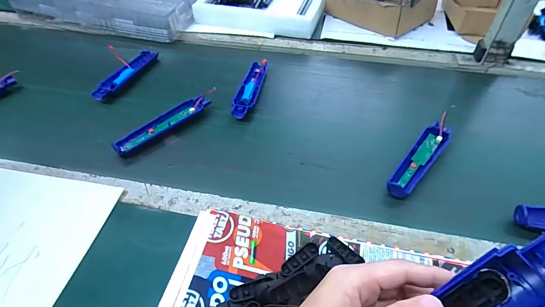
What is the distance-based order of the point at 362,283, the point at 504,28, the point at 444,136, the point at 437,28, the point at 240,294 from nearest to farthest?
the point at 362,283 → the point at 240,294 → the point at 444,136 → the point at 504,28 → the point at 437,28

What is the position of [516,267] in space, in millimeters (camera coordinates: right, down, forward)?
(154, 72, 208)

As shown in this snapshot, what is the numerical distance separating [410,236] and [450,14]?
0.63 metres

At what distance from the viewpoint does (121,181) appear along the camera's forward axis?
0.47 metres

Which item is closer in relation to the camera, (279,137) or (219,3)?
(279,137)

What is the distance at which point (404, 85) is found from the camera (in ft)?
2.14

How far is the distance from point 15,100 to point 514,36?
946mm

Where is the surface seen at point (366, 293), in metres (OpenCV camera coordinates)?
(0.063, 0.094, 0.221)

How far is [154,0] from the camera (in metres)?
0.82

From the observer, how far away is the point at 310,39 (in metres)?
0.75

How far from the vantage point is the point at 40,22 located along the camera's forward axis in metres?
0.83

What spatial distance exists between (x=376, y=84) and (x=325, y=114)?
14.5cm

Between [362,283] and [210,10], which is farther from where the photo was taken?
[210,10]

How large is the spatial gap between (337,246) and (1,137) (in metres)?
0.61

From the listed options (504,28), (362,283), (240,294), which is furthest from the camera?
(504,28)

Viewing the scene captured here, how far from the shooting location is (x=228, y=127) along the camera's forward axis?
0.56 metres

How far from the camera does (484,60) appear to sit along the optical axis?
0.66 metres

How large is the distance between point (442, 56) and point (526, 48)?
200 mm

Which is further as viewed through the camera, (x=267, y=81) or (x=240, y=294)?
(x=267, y=81)

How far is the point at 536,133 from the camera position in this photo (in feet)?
1.69

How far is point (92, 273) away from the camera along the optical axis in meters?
0.37

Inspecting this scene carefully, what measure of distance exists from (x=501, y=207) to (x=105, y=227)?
521 millimetres

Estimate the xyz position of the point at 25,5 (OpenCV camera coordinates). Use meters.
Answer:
(-0.598, -0.357, 0.798)
